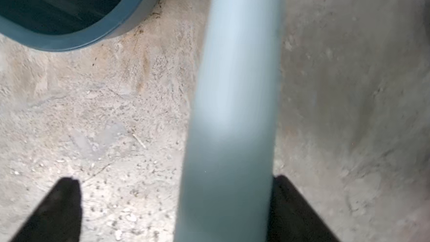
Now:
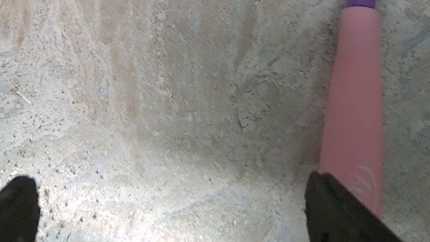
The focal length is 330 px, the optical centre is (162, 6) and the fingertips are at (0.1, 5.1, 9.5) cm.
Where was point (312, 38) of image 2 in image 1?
out of view
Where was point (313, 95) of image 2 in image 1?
[426, 193]
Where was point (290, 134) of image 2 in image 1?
[401, 226]
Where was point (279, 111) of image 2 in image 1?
[391, 202]
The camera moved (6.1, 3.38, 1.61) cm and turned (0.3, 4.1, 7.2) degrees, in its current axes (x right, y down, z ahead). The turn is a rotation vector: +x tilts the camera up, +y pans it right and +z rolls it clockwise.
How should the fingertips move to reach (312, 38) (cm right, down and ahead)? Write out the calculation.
Same point in image 1: out of view, so can't triangulate
Depth ≈ 17.2 cm
Right of the camera = (x - centre x) × depth / focal length = (312 - 162) × 17.2 / 330 = 7.8 cm
Down from the camera = (y - centre y) × depth / focal length = (38 - 6) × 17.2 / 330 = 1.7 cm
From the fingertips = (right, down, depth) - fingertips = (7.8, 1.7, 17.2) - (0.1, 5.1, 9.5) = (7.7, -3.4, 7.7) cm
Between the fingers? no
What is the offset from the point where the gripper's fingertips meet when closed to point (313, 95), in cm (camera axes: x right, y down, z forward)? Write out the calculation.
Same point in image 1: (426, 193)
Lens distortion: small
Corrected for the turn = (426, 193) rotated by (-0.3, -4.1, -7.2) degrees = (410, 154)
Shift in x = 410 - 313 = 97 px
Pixels from centre = 410 - 162 = 248 px
Depth = (focal length × move right - pixels from centre × move ahead) / shift = (330 × 6.1 - 248 × 1.61) / 97 = (2013 - 399.28) / 97 = 1613.72 / 97 = 16.6 cm
Right of the camera ≈ 7.6 cm
Down from the camera ≈ 4.2 cm
From the fingertips = (right, down, depth) - fingertips = (7.6, 4.2, 16.6) - (0.1, 5.1, 9.5) = (7.5, -0.9, 7.1) cm
Between the fingers? no
